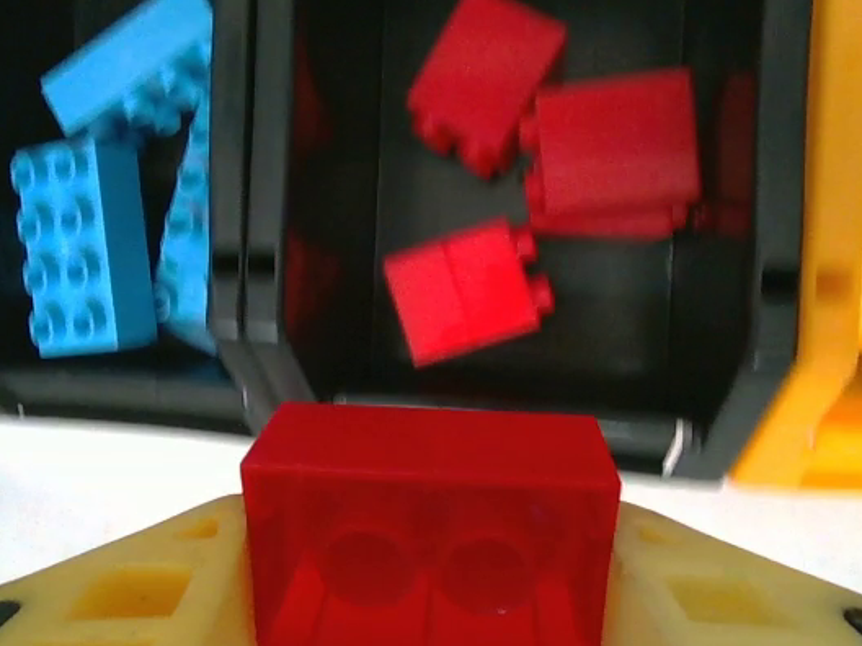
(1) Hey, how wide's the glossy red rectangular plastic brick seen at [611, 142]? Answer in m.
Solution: 0.040 meters
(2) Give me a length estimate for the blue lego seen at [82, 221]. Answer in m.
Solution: 0.065 meters
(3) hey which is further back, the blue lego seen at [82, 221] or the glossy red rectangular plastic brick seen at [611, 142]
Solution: the blue lego
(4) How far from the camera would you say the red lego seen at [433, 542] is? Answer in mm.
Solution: 80 millimeters
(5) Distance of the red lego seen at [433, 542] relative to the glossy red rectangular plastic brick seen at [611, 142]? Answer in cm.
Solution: 12.0 centimeters
